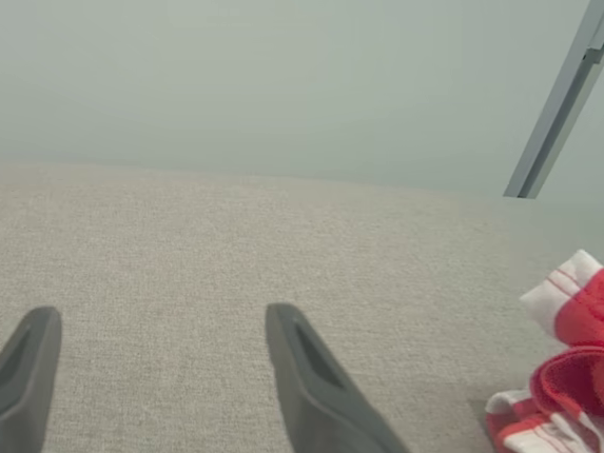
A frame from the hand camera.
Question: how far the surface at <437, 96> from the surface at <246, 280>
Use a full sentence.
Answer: As the crow flies, the surface at <437, 96> to the surface at <246, 280> is 64.1 cm.

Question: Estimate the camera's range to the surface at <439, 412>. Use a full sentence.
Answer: The photo places the surface at <439, 412> at a depth of 27.3 cm.

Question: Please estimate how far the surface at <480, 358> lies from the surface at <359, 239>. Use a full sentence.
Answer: The straight-line distance between the surface at <480, 358> and the surface at <359, 239> is 13.4 cm.

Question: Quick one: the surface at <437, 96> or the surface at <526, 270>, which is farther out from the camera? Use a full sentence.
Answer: Measured from the camera, the farther of the surface at <526, 270> and the surface at <437, 96> is the surface at <437, 96>.

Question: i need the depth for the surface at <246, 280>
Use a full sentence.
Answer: From the look of it, the surface at <246, 280> is 33.3 cm from the camera.

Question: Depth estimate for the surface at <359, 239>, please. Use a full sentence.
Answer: The surface at <359, 239> has a depth from the camera of 42.1 cm.

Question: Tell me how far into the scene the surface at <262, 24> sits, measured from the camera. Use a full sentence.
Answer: The camera's distance to the surface at <262, 24> comes out to 77.1 cm.

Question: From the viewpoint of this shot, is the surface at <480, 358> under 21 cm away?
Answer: no

